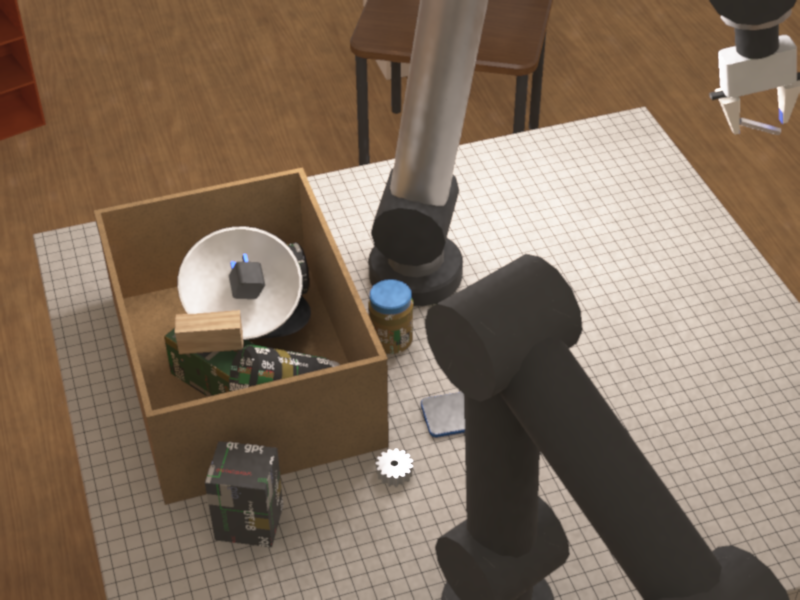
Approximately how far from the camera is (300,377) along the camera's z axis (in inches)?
64.41

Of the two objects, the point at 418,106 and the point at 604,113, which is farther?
the point at 604,113

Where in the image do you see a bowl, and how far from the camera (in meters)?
[214,283], 1.844 meters

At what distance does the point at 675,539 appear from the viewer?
1.21 meters

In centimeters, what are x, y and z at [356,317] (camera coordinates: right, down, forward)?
(-5.7, 2.3, 175.0)

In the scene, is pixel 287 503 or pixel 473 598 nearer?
pixel 473 598

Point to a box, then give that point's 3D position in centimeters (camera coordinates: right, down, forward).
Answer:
[244,494], at (-18.4, 23.1, 159.3)

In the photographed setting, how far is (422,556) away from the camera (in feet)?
5.42

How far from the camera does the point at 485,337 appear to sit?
120.5 cm

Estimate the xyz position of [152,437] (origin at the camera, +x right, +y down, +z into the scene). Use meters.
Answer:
(-0.298, 0.166, 1.618)

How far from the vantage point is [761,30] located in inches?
62.89

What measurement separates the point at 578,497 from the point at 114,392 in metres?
0.83

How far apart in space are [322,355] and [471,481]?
550 mm

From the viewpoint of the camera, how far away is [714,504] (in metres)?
1.71

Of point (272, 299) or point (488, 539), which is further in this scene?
point (272, 299)

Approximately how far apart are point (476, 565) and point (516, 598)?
0.08 metres

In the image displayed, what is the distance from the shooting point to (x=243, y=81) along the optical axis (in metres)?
3.80

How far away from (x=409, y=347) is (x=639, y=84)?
209.9cm

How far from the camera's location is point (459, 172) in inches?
86.37
